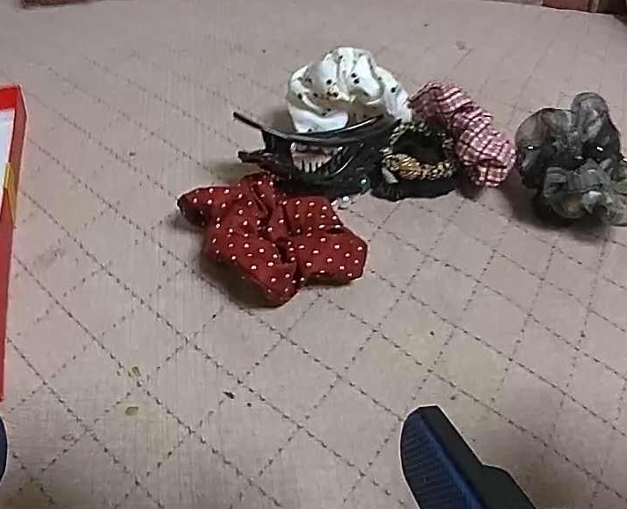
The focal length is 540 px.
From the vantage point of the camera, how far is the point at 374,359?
26.0cm

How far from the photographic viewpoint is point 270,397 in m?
0.24

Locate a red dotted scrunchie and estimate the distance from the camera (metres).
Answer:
[273, 239], 0.284 metres

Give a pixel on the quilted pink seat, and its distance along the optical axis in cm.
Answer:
(210, 380), 24.2 cm

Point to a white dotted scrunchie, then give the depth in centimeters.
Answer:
(344,90), 34.4 centimeters

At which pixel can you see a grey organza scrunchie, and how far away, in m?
(579,162), 0.322 m

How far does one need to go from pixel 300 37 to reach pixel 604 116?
0.29m

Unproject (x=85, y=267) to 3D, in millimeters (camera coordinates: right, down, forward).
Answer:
(-125, 7, 281)

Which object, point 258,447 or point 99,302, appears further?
point 99,302

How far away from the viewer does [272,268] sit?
0.26m

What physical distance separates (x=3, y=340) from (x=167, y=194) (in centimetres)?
13.8

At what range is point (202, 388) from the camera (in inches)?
9.40

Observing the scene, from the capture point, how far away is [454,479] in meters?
0.09

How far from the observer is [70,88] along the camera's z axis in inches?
16.09

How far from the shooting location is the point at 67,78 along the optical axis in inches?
16.53

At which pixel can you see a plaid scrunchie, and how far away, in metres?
(465, 131), 0.337 metres

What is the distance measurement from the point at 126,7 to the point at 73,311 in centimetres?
42.6

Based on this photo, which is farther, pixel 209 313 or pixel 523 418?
pixel 209 313

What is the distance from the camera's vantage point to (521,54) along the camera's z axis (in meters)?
0.52

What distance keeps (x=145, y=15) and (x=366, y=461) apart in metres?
0.50

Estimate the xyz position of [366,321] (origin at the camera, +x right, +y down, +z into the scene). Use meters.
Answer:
(0.028, 0.034, 0.277)
